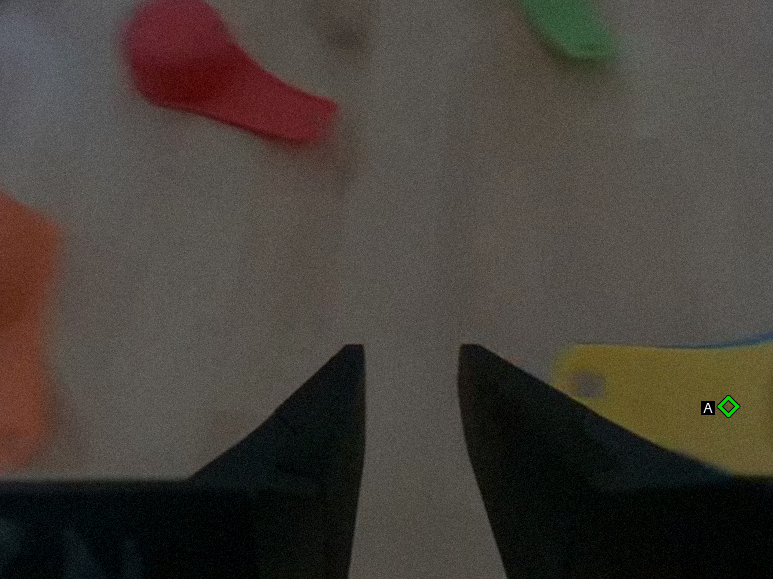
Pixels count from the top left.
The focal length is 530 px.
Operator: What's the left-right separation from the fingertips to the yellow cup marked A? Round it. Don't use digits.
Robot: Four inches to the right
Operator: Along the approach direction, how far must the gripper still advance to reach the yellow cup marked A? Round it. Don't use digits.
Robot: Two inches
